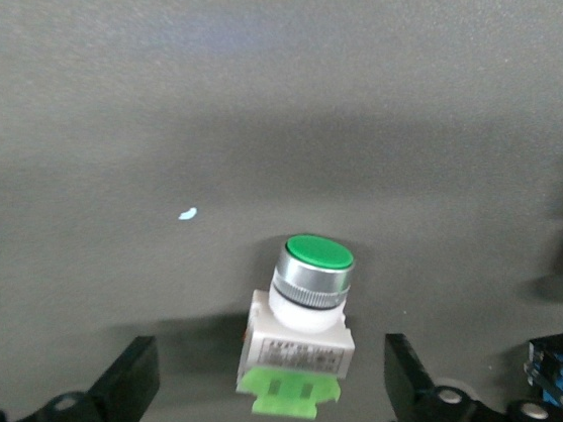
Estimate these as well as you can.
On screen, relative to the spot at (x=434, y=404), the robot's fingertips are higher.
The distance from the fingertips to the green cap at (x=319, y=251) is 5.9cm.
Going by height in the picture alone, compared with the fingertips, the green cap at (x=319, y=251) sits higher.
